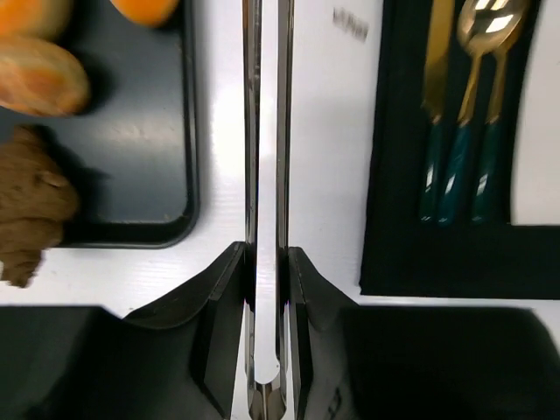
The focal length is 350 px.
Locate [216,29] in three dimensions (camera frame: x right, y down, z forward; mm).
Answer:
(-48, -140, 260)

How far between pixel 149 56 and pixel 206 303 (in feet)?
0.80

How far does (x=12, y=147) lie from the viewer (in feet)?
0.81

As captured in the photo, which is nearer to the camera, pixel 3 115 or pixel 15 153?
pixel 15 153

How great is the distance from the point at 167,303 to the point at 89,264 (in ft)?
0.86

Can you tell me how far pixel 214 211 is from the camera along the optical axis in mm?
291

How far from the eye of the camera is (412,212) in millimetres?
282

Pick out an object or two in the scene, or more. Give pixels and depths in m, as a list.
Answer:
- dark tray (132, 149): 0.279 m
- tabletop (324, 131): 0.277 m
- black mat (394, 263): 0.292 m

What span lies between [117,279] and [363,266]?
21.8 centimetres

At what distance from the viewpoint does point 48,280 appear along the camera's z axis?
12.03 inches

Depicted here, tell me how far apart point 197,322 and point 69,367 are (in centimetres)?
3.5

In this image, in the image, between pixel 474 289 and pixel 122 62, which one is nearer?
pixel 122 62

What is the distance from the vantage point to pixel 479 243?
11.35 inches

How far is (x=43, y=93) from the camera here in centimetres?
22.8

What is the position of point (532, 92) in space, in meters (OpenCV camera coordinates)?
(0.189, -0.091, 0.255)

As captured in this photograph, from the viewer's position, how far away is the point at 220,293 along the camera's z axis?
0.09m

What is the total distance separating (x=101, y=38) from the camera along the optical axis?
0.852 ft

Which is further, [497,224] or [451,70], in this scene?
[497,224]
